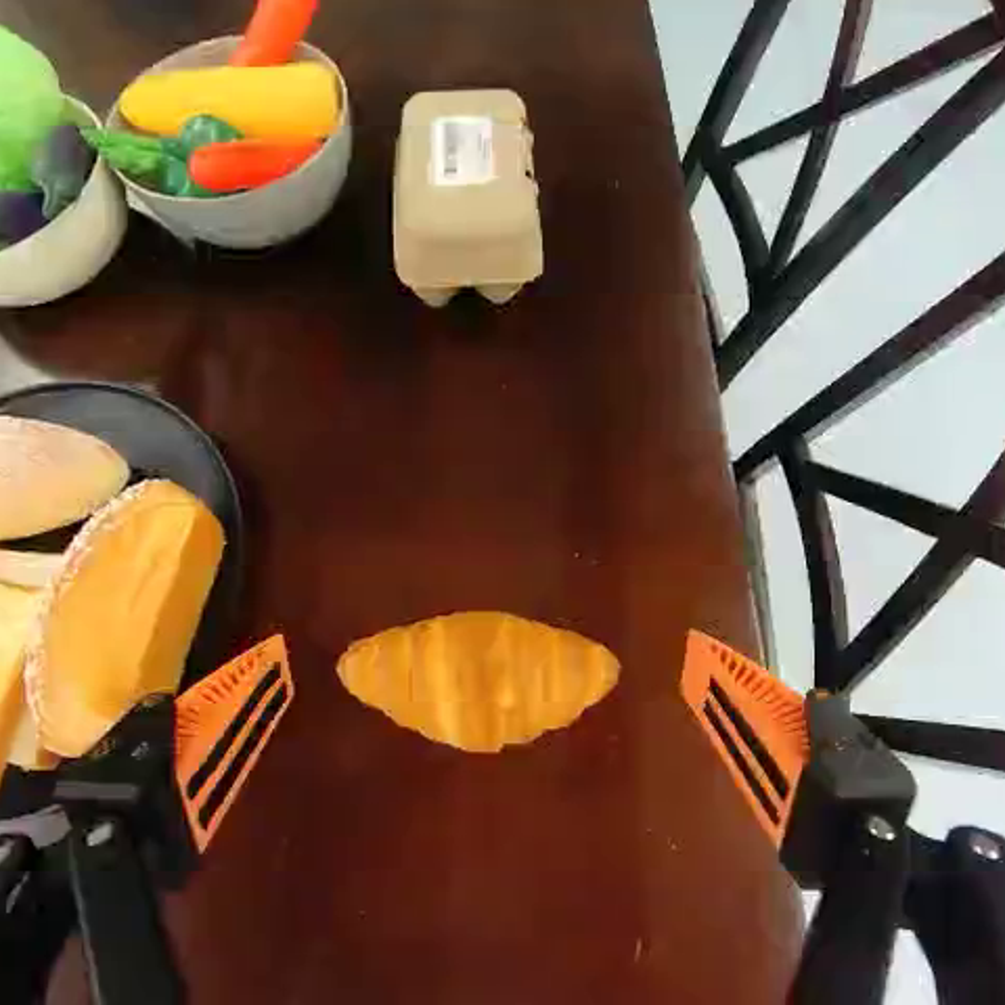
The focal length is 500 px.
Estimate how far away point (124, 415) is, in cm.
32.6
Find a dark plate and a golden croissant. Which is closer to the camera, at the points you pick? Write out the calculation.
Dark plate: at (143, 428), depth ≈ 32.4 cm
Golden croissant: at (478, 681), depth ≈ 23.8 cm
Depths: 23.8 < 32.4
Answer: golden croissant
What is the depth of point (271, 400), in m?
0.34
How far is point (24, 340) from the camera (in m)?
0.36
